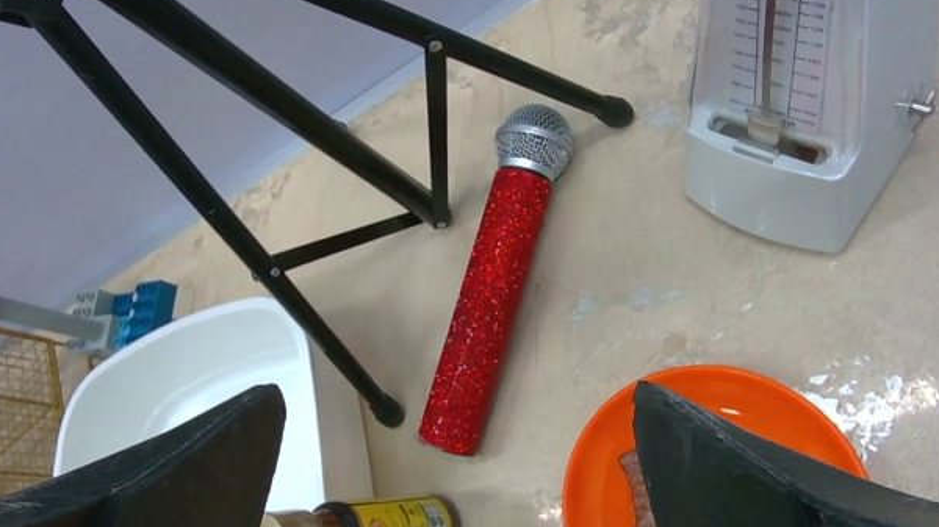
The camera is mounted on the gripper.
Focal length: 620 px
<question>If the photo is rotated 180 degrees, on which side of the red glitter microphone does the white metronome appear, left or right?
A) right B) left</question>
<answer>B) left</answer>
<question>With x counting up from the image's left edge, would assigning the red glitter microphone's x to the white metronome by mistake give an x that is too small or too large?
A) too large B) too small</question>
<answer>B) too small</answer>
